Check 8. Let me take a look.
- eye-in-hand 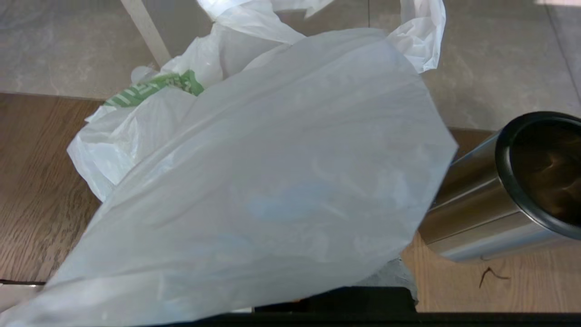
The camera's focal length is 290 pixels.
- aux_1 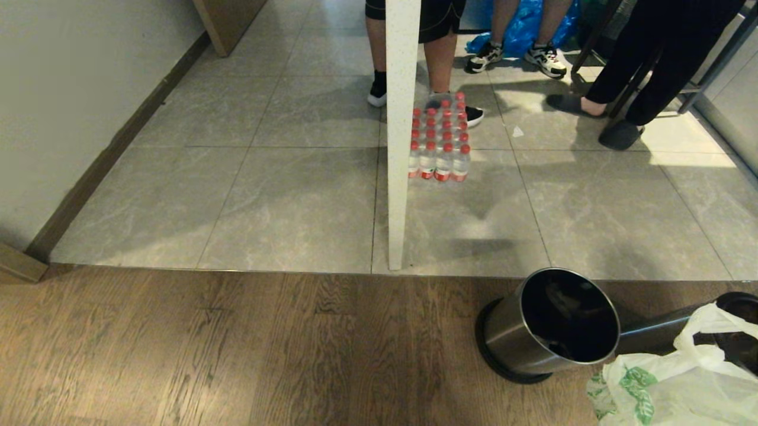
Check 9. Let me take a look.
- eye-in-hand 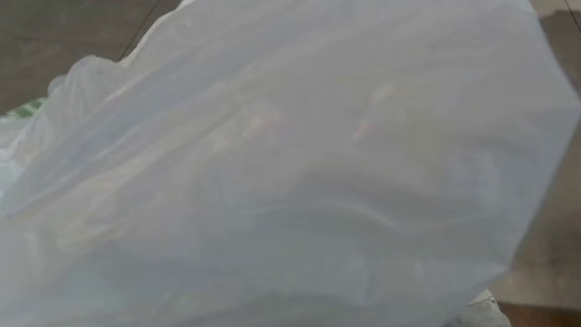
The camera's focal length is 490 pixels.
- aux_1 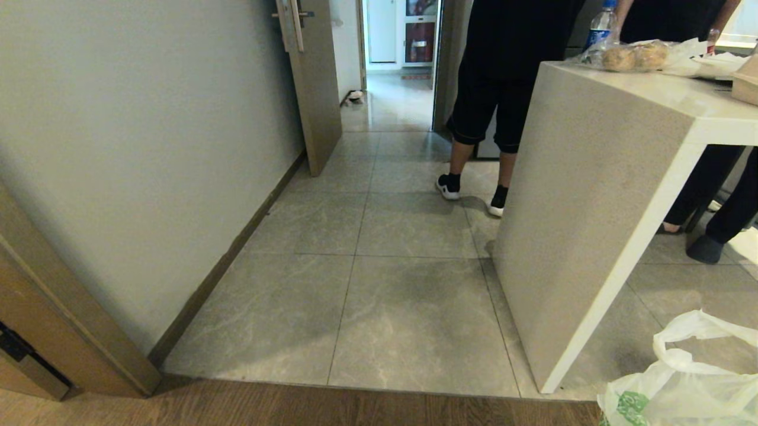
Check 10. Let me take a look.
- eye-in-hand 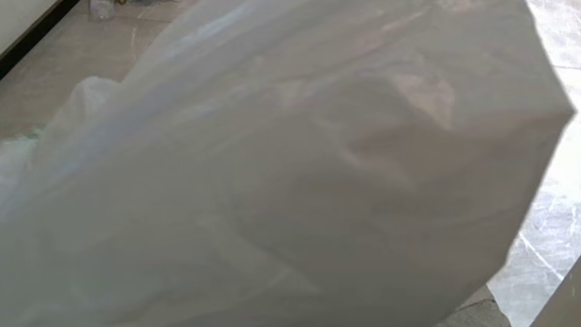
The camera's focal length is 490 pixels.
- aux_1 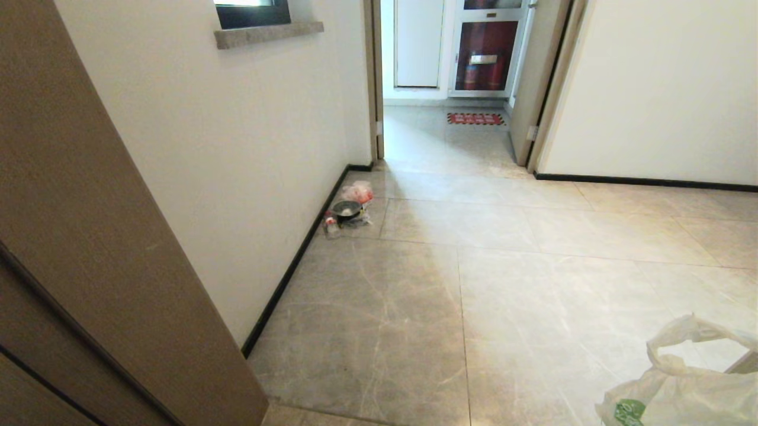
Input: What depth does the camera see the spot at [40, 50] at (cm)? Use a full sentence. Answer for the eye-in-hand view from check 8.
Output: The spot at [40, 50] sits 91.2 cm from the camera.
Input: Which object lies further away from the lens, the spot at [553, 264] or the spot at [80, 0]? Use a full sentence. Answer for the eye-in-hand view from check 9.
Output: Between the spot at [553, 264] and the spot at [80, 0], the object deeper in the scene is the spot at [80, 0].
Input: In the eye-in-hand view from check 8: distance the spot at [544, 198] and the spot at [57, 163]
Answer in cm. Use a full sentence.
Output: The Euclidean distance from the spot at [544, 198] to the spot at [57, 163] measures 107.3 cm.
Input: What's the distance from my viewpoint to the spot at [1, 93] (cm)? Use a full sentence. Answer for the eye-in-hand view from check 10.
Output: The camera is separated from the spot at [1, 93] by 119.5 cm.
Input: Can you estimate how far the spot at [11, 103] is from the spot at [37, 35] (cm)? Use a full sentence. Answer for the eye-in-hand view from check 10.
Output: distance from the spot at [37, 35] to the spot at [11, 103] is roughly 26.0 cm
